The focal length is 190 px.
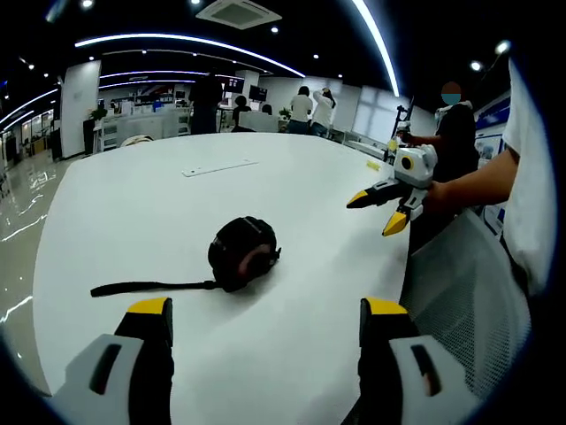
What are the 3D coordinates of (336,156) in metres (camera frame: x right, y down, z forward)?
(0.400, -0.396, 1.148)

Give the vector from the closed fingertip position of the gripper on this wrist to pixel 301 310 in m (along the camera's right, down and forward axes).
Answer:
(0.029, 0.062, 0.102)

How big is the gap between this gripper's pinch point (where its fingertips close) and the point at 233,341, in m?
0.10

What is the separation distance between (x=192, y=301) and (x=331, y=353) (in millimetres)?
178

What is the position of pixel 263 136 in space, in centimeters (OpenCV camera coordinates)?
(-8.6, -56.5, 124.8)

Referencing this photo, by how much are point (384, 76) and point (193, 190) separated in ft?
20.37

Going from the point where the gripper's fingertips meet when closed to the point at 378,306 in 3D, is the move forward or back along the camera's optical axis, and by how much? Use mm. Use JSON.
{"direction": "back", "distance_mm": 26}

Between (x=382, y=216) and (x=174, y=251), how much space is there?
0.55 meters

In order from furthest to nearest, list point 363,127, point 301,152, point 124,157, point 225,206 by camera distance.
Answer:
point 363,127
point 301,152
point 124,157
point 225,206

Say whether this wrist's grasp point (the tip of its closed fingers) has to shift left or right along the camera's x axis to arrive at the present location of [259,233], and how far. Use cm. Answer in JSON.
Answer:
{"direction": "left", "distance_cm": 2.2}

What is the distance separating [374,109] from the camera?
4.58m

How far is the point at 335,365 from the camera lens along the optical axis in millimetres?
154

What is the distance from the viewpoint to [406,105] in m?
3.78

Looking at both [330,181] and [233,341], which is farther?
[330,181]

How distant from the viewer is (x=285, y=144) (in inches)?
44.18

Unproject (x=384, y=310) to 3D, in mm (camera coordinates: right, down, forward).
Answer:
(62, 54, 84)

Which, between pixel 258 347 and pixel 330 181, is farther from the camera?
pixel 330 181

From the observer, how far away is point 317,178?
0.66 m

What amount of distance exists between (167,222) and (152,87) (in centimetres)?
745.2

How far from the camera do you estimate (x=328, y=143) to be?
1.65 m

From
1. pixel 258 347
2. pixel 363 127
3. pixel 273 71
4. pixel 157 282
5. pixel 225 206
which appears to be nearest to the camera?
pixel 258 347

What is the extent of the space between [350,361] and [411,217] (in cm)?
23.9

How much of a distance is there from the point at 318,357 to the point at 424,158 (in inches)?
13.60

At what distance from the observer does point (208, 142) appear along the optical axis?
874 millimetres

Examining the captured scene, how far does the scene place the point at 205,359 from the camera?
0.14 meters

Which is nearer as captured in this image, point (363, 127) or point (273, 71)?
point (363, 127)

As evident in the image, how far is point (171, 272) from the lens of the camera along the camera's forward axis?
22.2cm
